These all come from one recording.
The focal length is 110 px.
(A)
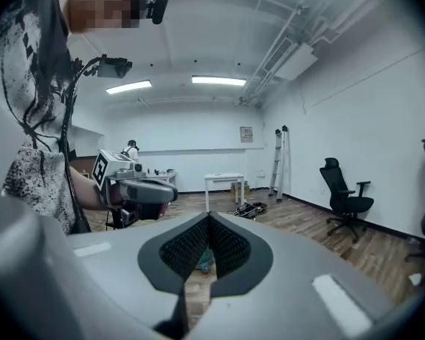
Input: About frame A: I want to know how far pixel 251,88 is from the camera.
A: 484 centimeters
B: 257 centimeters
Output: B
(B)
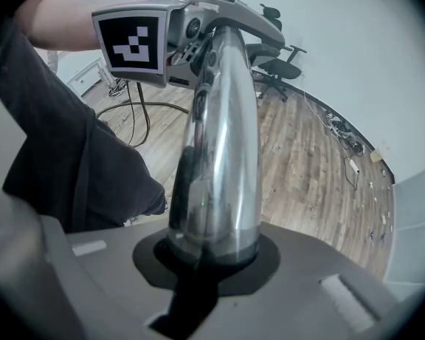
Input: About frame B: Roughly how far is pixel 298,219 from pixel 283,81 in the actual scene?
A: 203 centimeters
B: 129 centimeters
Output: A
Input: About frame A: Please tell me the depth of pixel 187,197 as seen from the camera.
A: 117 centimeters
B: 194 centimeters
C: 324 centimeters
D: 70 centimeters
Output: C
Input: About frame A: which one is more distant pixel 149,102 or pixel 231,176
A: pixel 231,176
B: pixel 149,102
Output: B
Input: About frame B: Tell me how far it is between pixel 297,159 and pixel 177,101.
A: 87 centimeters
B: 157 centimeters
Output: B
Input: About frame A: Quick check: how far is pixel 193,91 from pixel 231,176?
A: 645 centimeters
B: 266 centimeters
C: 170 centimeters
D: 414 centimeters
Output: B
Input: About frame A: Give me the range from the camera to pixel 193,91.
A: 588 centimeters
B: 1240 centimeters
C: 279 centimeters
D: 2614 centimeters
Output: C
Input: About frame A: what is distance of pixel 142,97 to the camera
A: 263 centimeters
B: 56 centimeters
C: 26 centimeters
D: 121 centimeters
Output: A
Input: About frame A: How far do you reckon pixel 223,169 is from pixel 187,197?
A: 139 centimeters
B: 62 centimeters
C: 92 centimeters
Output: A
